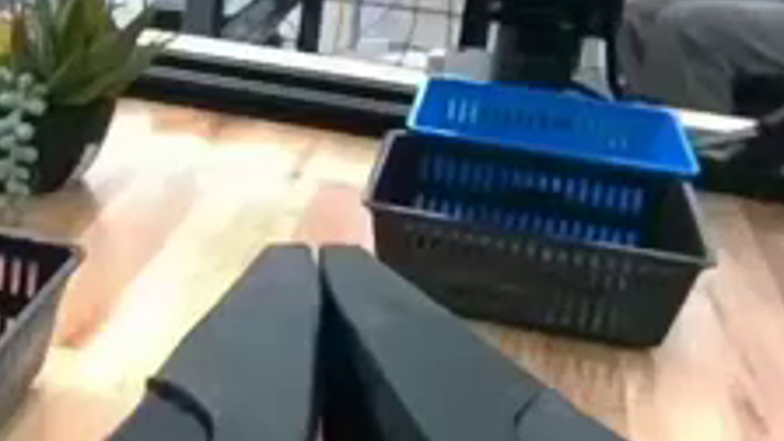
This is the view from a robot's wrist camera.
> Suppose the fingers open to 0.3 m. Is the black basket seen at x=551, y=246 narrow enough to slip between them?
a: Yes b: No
a
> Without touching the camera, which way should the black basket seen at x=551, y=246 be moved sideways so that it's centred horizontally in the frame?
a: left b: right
a
